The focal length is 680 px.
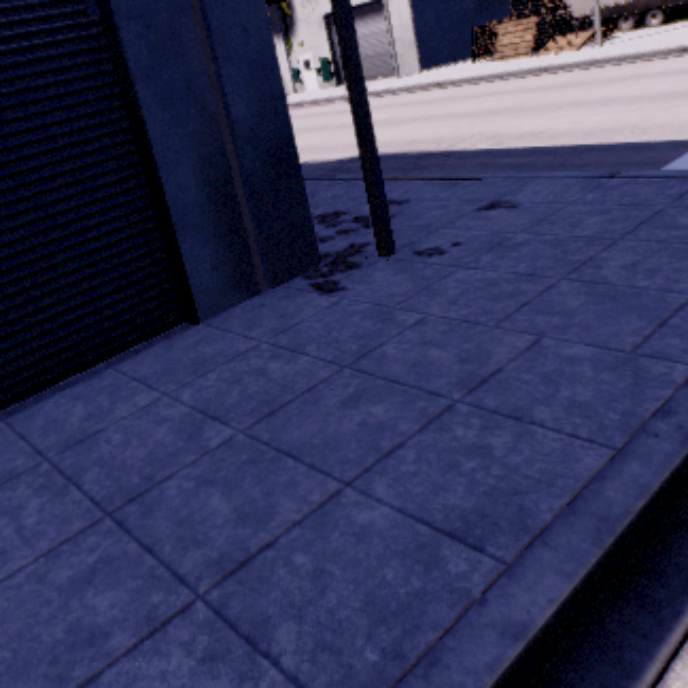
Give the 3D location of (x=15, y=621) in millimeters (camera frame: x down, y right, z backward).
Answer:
(1677, -2023, -4172)

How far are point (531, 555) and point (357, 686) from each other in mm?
1198

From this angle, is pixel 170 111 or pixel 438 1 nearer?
pixel 170 111

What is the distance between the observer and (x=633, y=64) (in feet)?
77.7

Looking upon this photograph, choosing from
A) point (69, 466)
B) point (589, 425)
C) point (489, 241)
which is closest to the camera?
point (589, 425)

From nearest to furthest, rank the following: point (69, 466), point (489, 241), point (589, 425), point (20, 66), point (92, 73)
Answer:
point (589, 425) → point (69, 466) → point (20, 66) → point (92, 73) → point (489, 241)

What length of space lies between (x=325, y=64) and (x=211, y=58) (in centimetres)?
3778

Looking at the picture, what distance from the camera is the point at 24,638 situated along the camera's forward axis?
4.04 meters

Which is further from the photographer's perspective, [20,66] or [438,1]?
[438,1]

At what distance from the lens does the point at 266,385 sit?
642 cm

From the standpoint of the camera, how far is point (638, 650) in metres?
3.70

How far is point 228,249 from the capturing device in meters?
8.48

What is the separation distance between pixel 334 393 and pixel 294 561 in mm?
1985

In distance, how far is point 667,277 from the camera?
702cm

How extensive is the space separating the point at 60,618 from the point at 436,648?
222cm

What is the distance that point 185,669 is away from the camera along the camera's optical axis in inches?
145

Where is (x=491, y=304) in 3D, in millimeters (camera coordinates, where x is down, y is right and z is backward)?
(-444, 1456, -7164)

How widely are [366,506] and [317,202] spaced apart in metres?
9.12

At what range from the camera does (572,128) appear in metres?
15.9

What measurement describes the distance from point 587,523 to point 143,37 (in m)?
6.42

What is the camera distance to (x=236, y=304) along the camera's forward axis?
28.7 ft

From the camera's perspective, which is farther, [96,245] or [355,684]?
[96,245]

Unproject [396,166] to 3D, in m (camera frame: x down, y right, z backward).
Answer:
(-4.24, 1.18, -15.92)
